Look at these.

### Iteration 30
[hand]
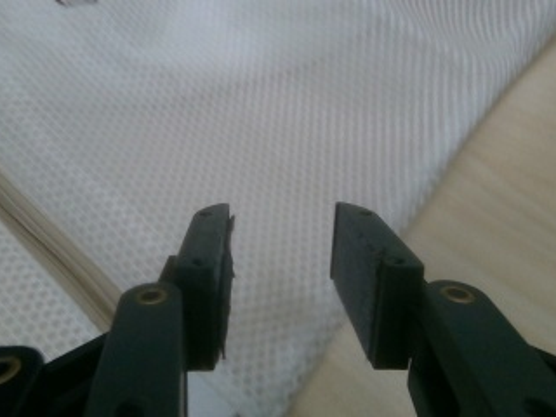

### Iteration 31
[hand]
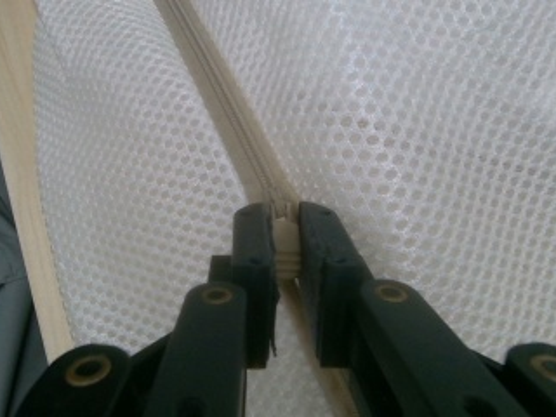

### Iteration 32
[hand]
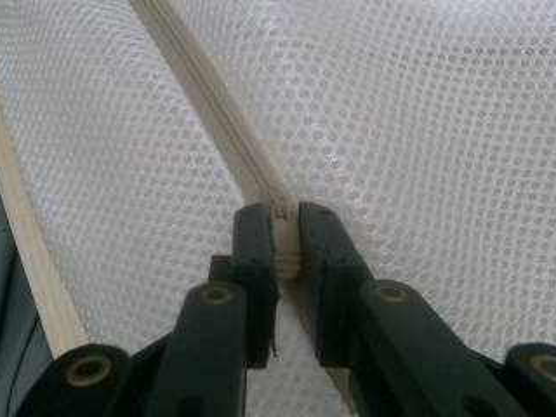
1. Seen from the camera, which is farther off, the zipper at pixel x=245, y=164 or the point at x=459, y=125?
The point at x=459, y=125
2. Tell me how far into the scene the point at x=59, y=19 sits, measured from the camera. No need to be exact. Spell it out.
Fifteen centimetres
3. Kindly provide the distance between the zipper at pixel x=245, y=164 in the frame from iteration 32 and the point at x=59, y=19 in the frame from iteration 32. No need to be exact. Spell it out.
Twelve centimetres
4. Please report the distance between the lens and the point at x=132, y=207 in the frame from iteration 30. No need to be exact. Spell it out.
Eighteen centimetres
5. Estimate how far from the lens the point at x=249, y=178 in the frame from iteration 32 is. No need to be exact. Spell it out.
Eleven centimetres
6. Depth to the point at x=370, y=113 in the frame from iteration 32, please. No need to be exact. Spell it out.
Thirteen centimetres
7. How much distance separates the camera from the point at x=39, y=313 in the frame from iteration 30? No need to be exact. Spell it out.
Fifteen centimetres
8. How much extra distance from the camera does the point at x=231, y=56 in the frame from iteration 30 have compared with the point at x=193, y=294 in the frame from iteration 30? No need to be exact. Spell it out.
Fifteen centimetres
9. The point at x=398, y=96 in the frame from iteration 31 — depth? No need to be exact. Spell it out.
Eleven centimetres
